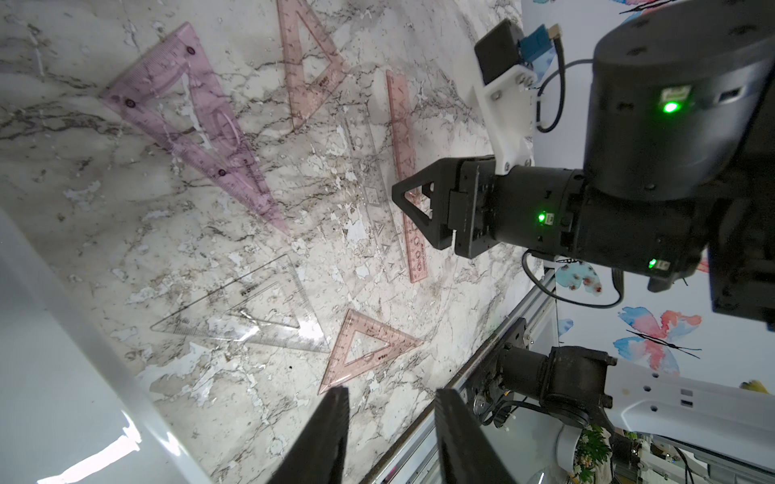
To reach the small pink set square @ (368,347), the purple set square @ (196,130) would have to move horizontally in the image, toward the right.
Pushing the purple set square @ (196,130) to the small pink set square @ (368,347) moves it, in depth from the camera, farther
Toward the small pink set square @ (368,347), the purple set square @ (196,130) must move in the image in this vertical direction: down.
